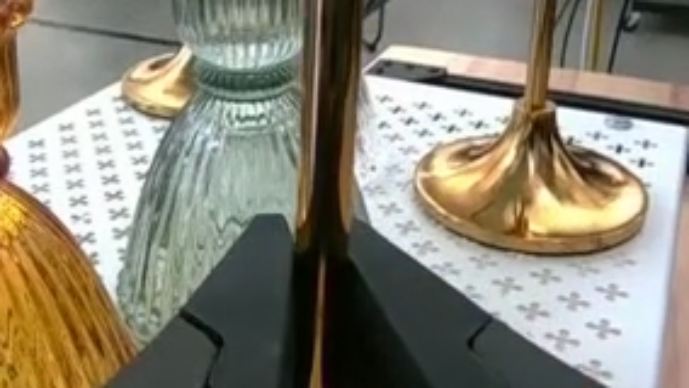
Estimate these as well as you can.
> Give me the depth of the surface at (73, 301). In cm, please. No need to be exact.
About 14 centimeters.
> Please report the distance between the lens and the surface at (178, 374). In cm, please. No need to be exact.
About 6 centimeters.
> Tell me the distance between the surface at (178, 374) and the surface at (8, 372). In cm, please. No need to be exact.
About 8 centimeters.
> What's the range from the camera to the surface at (251, 362), in cm? No need to be exact.
About 7 centimeters.
